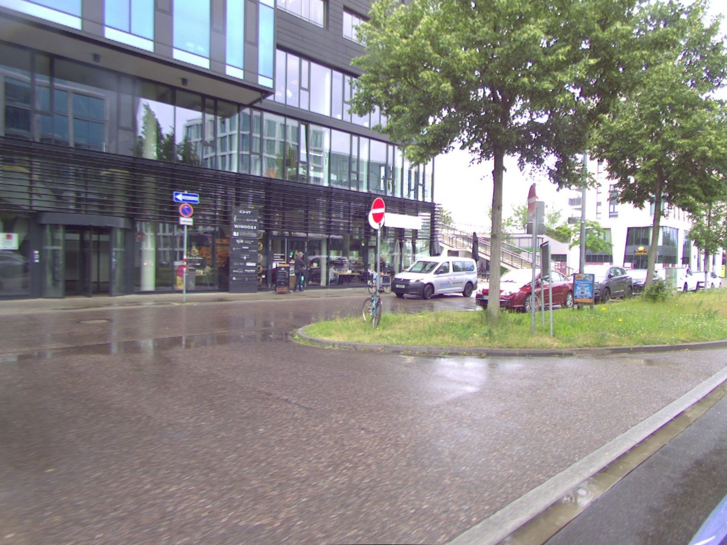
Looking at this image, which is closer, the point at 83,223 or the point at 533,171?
the point at 533,171

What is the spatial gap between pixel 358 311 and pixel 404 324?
1712mm

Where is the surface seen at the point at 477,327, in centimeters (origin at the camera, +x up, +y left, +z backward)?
(-111, -239, -939)

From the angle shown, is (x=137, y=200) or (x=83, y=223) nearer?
(x=83, y=223)

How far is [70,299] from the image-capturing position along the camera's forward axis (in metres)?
15.4

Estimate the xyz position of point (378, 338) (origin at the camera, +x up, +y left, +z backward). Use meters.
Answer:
(-1.20, -0.28, -8.54)

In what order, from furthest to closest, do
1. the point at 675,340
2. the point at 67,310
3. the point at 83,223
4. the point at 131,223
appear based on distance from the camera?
the point at 131,223 > the point at 83,223 > the point at 67,310 > the point at 675,340

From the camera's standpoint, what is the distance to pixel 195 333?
9.45 metres

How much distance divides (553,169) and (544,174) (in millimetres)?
310

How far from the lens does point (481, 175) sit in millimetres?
9874

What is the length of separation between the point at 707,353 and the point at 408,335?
5223 mm

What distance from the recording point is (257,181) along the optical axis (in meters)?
20.4

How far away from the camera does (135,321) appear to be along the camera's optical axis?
10877 mm

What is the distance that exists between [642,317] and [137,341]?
1110 cm

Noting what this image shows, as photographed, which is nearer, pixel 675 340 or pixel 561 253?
pixel 675 340

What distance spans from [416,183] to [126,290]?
16488mm

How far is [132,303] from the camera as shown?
14.4 metres

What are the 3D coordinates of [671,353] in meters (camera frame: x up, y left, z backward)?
(-1.34, -5.29, -7.53)

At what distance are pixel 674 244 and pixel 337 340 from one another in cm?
6572

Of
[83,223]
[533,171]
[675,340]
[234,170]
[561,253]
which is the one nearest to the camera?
[675,340]

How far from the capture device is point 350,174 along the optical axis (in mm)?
23946

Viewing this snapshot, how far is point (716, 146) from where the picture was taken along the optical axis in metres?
13.3

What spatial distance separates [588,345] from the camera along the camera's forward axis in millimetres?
7783
